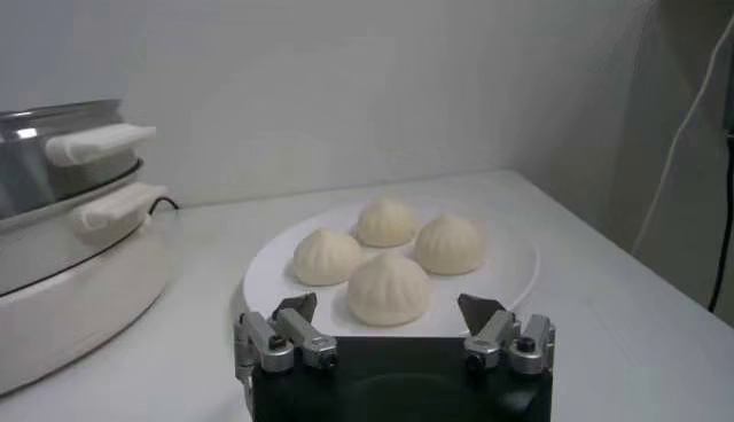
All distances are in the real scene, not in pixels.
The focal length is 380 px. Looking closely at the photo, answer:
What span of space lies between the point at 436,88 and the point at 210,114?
1.333 feet

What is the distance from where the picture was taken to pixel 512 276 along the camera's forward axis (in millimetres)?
367

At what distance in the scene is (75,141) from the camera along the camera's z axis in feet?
1.000

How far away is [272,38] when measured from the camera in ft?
2.080

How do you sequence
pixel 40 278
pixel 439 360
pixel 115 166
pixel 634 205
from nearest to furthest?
1. pixel 439 360
2. pixel 40 278
3. pixel 115 166
4. pixel 634 205

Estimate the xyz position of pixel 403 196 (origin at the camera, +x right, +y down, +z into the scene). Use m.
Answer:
(0.056, -0.033, 0.675)

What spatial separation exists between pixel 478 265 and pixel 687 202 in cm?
61.2

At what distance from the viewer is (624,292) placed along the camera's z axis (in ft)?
1.146

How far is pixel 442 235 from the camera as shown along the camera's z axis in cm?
39.5

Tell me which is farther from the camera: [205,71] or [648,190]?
[648,190]

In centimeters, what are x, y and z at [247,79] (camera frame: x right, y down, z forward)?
(-21.6, -23.6, 65.9)

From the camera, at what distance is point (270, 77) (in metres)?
0.658

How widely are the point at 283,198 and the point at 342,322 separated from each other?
0.428 metres

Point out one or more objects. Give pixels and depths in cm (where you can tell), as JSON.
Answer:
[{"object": "shiny steamer", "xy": [45, 172], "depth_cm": 30.1}, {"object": "dark cable", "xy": [732, 206]}, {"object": "white plate", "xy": [505, 270], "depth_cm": 38.5}]

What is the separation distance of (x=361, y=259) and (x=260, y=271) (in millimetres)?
112

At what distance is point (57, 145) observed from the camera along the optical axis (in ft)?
0.991

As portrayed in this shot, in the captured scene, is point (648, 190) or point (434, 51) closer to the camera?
point (434, 51)

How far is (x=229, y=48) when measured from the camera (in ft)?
2.104
